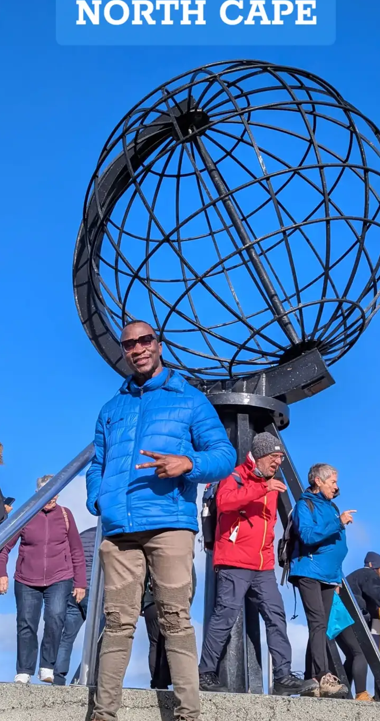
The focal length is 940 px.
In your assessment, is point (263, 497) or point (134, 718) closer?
point (134, 718)

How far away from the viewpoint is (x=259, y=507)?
502 cm

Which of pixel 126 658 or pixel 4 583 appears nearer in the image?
pixel 126 658

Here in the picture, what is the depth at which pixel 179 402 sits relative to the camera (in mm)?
3760

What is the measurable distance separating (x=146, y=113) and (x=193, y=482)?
2.95m

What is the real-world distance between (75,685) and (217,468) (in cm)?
104

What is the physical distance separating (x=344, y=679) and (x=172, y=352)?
2287mm

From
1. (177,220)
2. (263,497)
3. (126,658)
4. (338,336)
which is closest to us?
(126,658)

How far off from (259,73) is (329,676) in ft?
11.4

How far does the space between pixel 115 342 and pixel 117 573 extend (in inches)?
98.7

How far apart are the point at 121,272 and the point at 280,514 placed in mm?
1832

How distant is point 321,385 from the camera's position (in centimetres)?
573

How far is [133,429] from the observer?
3.76 metres

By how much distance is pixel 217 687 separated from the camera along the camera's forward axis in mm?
4726

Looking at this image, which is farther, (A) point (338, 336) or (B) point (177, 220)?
(B) point (177, 220)

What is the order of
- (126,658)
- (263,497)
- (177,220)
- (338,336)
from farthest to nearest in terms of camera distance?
(177,220)
(338,336)
(263,497)
(126,658)

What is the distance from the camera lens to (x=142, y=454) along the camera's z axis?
3.53 m

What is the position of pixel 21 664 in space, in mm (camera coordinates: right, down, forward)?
(-1061, 1909, 5852)

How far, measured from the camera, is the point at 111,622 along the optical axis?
352cm

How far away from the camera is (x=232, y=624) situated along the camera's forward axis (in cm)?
479

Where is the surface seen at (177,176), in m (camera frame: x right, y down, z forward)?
(-0.09, -1.34, 6.98)

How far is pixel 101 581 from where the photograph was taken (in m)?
4.99

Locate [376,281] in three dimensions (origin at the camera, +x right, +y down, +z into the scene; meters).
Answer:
(1.18, -0.50, 5.98)
